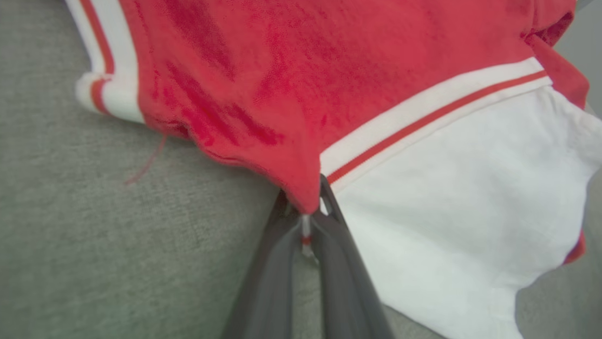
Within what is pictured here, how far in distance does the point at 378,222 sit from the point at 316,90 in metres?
0.062

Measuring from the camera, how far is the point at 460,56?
4.98 inches

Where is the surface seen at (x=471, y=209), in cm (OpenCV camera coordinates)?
(7.9, 1.9, 11.9)

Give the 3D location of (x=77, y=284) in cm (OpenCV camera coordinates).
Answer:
(-6.0, 3.1, 7.2)

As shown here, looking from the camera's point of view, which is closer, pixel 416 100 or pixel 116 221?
pixel 116 221

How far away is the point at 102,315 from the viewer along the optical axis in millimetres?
71

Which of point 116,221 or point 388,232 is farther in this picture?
point 388,232

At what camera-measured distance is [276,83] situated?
4.13 inches

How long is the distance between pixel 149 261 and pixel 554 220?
0.174m

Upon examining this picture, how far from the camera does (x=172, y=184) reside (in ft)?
0.290

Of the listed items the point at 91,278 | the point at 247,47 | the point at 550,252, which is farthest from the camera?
the point at 550,252

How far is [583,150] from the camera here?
5.02 inches

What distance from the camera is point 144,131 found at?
0.301 ft

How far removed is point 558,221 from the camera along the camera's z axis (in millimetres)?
121

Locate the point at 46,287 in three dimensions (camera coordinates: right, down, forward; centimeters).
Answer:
(-6.7, 3.1, 6.9)

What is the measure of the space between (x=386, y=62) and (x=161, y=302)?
125 millimetres

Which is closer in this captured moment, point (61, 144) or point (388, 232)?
point (61, 144)

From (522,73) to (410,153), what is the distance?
8.3 centimetres

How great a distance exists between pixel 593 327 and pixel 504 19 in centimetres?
19.3

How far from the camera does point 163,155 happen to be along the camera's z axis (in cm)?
9.1

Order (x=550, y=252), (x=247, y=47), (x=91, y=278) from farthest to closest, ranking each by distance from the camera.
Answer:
(x=550, y=252) > (x=247, y=47) > (x=91, y=278)

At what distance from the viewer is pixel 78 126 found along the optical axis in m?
0.085

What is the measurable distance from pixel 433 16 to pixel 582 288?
7.53 inches
